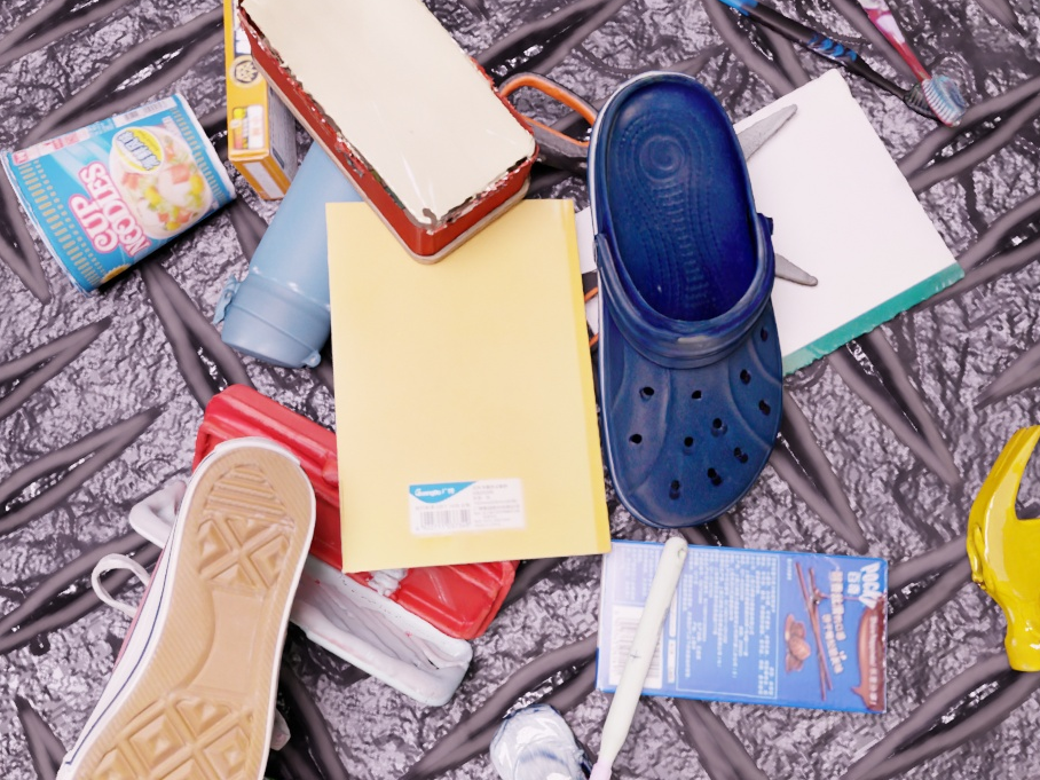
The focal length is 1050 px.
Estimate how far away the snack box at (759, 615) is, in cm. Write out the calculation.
Edge pixels: (599, 617), (885, 636)
True size across the view ≈ 16.1 cm
Apparent size = √((885 − 599)² + (636 − 617)²) = 287 px
Distance from the camera = focal length × true size / apparent size = 1050 × 16.1 / 287 = 58.9 cm
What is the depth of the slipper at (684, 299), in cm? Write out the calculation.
Edge pixels: (670, 72), (699, 524)
True size across the view ≈ 24.5 cm
Apparent size = √((699 − 670)² + (524 − 72)²) = 453 px
Distance from the camera = focal length × true size / apparent size = 1050 × 24.5 / 453 = 56.8 cm
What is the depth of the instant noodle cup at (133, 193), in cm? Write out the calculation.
Edge pixels: (35, 227), (204, 131)
True size across the view ≈ 11.7 cm
Apparent size = √((204 − 35)² + (227 − 131)²) = 194 px
Distance from the camera = focal length × true size / apparent size = 1050 × 11.7 / 194 = 63.3 cm
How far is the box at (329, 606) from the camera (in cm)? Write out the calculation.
Edge pixels: (196, 432), (493, 617)
True size across the view ≈ 19.2 cm
Apparent size = √((493 − 196)² + (617 − 432)²) = 350 px
Distance from the camera = focal length × true size / apparent size = 1050 × 19.2 / 350 = 57.6 cm
